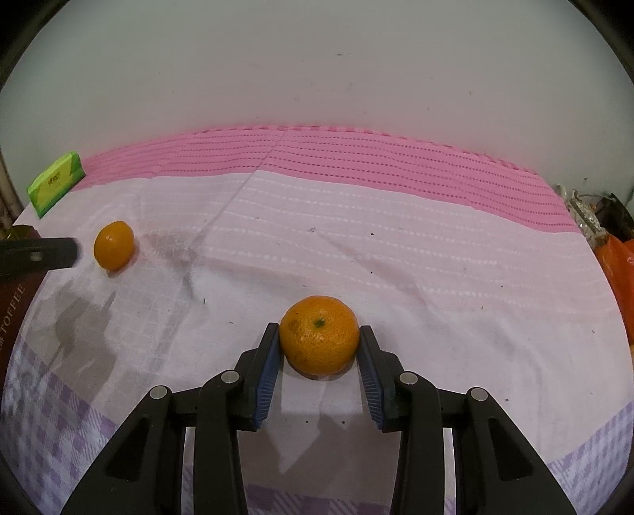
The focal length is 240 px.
**From the viewpoint of this shot, is the spot at [339, 384] under 26 centimetres away?**
Yes

**From the viewpoint of this shot, is the spot at [167, 352] under 20 centimetres away?**
Yes

**From the viewpoint of this shot, is the spot at [465, 367] under 7 centimetres away?**
No

**From the viewpoint of this shot, is the spot at [230, 282] under 7 centimetres away?**
No

**From the viewpoint of this shot, is the spot at [146, 235] under 40 centimetres away?**
Yes

**From the viewpoint of this shot, is the spot at [237, 338] under 7 centimetres away?**
No

**please estimate depth for the spot at [378, 265]
Answer in centimeters. Don't use digits.**
Sixteen centimetres

**The spot at [230, 282] and the spot at [167, 352]: distance, in centimeters? Don't use digits.**
Six centimetres

